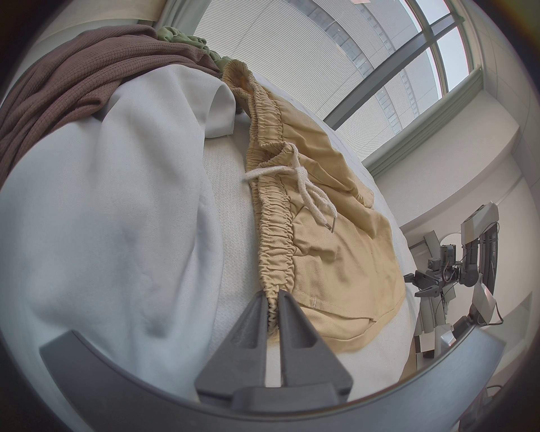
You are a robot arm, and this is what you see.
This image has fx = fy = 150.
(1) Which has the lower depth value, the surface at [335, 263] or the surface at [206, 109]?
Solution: the surface at [206, 109]
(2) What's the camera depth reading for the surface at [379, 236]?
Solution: 0.266 meters
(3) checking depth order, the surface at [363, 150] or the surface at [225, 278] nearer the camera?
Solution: the surface at [225, 278]
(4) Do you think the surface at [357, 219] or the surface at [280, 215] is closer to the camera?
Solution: the surface at [280, 215]
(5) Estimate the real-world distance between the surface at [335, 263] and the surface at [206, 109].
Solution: 0.179 meters
